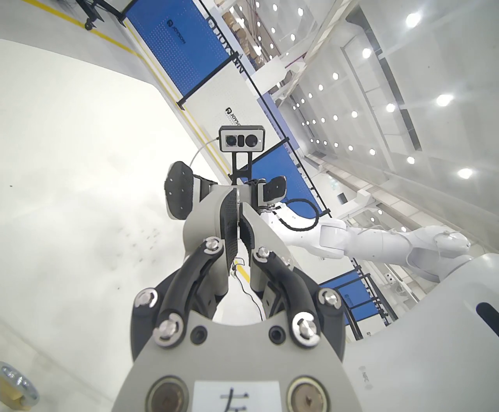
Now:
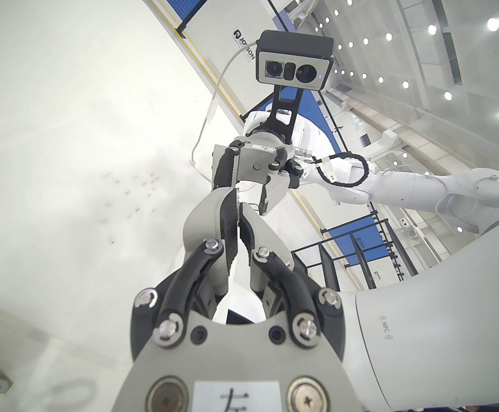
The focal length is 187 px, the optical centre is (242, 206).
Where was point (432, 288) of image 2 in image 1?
[404, 335]
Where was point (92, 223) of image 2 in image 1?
[105, 270]
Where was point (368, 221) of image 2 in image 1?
[353, 276]
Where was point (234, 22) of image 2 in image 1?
[226, 101]
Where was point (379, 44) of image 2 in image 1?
[347, 120]
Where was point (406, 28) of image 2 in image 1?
[368, 107]
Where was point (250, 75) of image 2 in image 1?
hidden
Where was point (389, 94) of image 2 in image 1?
[359, 159]
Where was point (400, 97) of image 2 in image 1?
[369, 162]
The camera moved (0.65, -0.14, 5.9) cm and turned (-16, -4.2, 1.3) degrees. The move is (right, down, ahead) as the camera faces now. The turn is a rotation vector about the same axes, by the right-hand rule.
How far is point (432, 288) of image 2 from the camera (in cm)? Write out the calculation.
Match in image 1: (404, 335)
Lens distortion: too large to triangulate
Estimated depth ~ 30.1 cm
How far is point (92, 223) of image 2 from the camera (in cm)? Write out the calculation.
Match in image 1: (105, 270)
Lens distortion: too large to triangulate
Estimated depth ~ 18.8 cm
